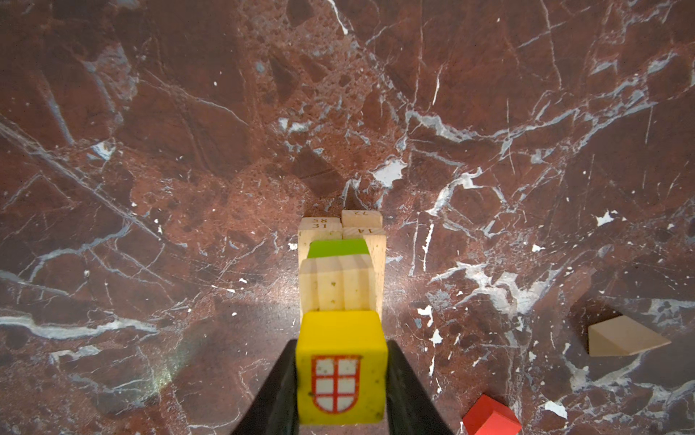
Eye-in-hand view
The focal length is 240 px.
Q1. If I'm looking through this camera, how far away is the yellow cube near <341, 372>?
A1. 0.077 m.

